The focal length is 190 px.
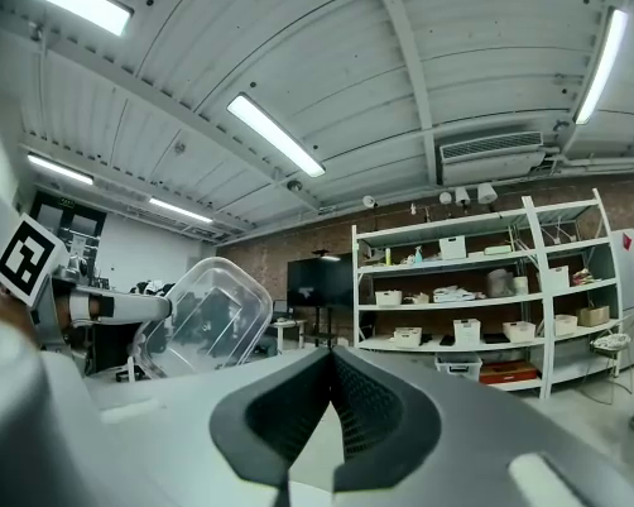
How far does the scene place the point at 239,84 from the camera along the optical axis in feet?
4.569

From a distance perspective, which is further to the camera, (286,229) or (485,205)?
(286,229)

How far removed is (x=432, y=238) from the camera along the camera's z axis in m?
2.235

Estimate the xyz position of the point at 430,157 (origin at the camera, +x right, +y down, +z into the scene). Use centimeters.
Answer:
(140.2, -120.4, 198.5)

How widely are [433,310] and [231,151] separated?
10.677ft

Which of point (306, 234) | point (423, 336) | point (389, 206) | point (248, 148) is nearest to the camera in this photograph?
point (423, 336)

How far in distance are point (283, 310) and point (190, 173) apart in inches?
107.53

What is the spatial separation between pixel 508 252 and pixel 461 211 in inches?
39.89

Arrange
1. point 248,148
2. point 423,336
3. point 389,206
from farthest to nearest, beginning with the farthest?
point 389,206, point 248,148, point 423,336

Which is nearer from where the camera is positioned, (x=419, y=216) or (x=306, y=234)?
(x=419, y=216)

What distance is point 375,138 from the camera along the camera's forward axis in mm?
2031

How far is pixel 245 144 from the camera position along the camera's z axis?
7.263 feet

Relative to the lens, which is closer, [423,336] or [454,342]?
[454,342]

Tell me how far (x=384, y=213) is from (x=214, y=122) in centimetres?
267.8

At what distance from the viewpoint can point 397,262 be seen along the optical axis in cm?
257.8

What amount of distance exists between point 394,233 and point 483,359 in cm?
194.0

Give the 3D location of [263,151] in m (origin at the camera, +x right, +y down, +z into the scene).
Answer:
(-0.736, -1.365, 2.337)

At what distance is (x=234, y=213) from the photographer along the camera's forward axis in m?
4.060

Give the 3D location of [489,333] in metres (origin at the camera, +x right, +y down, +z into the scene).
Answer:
(2.077, 0.999, 1.709)

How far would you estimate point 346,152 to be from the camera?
230.5 centimetres

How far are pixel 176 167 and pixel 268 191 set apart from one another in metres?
1.578

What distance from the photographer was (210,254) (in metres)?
5.298

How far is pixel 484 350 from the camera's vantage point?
1695mm
